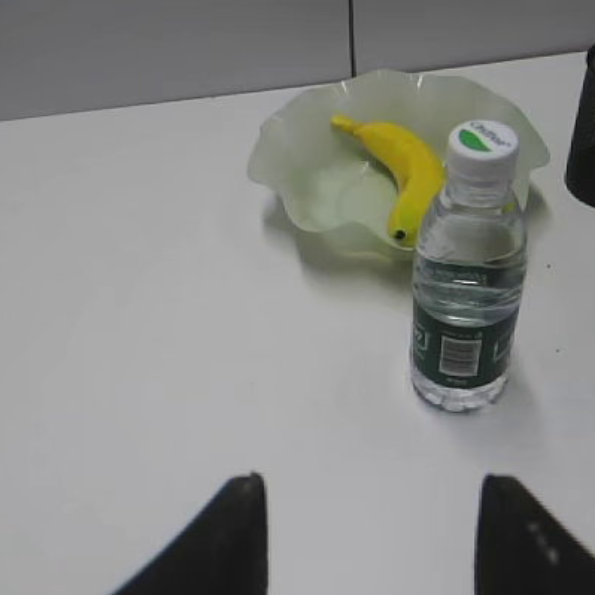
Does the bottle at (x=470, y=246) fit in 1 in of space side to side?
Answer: No
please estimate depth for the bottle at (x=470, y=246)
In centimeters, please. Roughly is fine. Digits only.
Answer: 35
